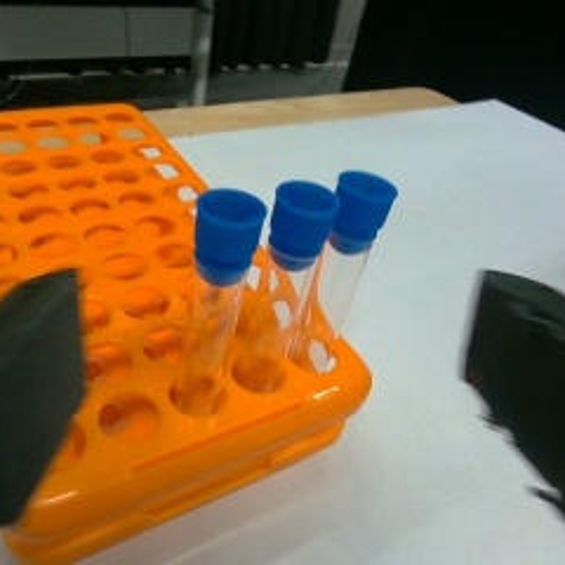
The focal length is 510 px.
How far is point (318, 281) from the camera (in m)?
0.155
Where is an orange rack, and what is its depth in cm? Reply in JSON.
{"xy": [64, 189], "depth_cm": 25.1}
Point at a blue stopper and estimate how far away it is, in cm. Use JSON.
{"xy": [366, 194], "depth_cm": 13.5}
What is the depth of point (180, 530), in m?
0.176
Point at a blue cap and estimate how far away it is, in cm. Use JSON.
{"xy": [229, 208], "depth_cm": 12.1}
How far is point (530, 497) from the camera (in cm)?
20.4
